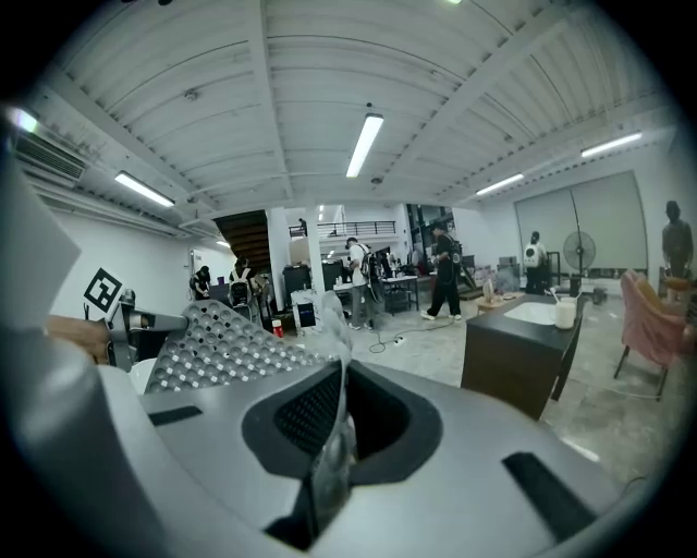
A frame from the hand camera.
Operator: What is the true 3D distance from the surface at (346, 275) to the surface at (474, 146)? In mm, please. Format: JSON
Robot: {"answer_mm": 3496}
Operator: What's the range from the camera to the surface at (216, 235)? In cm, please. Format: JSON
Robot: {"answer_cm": 392.9}
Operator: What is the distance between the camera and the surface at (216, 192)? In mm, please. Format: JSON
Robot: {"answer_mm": 2401}
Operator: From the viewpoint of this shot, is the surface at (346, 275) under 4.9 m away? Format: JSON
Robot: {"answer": true}
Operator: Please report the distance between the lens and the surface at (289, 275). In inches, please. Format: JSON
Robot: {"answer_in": 131.5}
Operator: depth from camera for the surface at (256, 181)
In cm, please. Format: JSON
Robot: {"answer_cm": 248.4}
